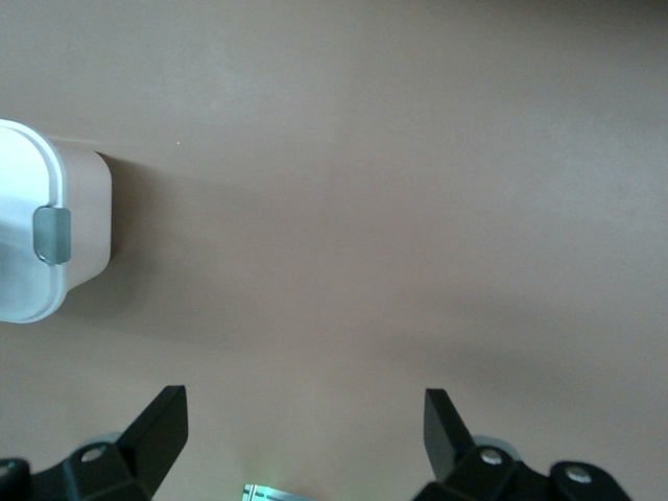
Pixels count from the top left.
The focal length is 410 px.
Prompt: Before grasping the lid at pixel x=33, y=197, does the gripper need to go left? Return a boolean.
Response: True

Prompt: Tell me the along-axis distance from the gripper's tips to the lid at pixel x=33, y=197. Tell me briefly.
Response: Something like 289 mm.

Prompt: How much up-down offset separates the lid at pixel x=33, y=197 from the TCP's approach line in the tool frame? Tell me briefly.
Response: Estimate: 87 mm up.

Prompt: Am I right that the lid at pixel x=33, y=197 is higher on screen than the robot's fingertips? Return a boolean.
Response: True.

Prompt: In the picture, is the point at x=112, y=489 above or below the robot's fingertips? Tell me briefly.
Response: The point at x=112, y=489 appears below the robot's fingertips in the picture.

